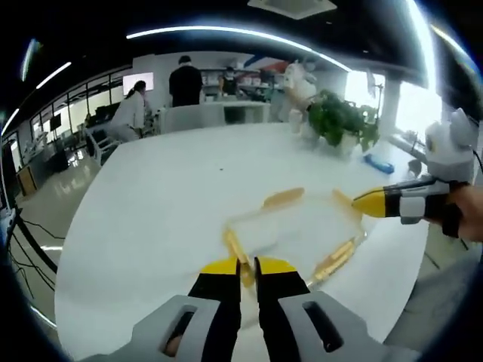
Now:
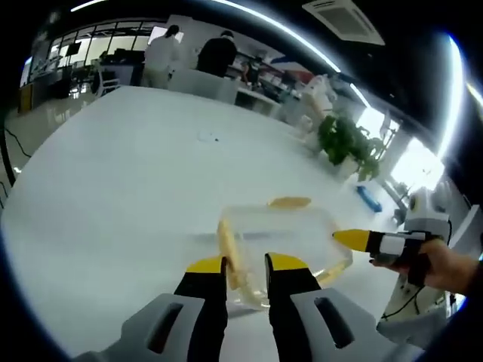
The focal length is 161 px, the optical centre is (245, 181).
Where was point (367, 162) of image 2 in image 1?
[364, 130]
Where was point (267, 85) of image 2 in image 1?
[249, 89]
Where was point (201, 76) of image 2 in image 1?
[185, 110]
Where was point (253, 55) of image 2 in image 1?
[224, 66]
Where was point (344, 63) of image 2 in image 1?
[311, 40]
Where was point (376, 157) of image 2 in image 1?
[370, 123]
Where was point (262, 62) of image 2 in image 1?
[235, 70]
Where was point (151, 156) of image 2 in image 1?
[170, 203]
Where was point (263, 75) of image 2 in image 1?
[242, 82]
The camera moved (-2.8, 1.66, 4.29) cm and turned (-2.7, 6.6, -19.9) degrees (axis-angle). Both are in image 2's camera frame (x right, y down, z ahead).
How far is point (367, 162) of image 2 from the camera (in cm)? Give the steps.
Match in image 1: (364, 130)
Lens distortion: too large to triangulate
Estimated depth: about 58.3 cm
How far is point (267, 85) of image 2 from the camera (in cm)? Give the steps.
Match in image 1: (249, 89)
Lens distortion: too large to triangulate
Estimated depth: about 360.7 cm
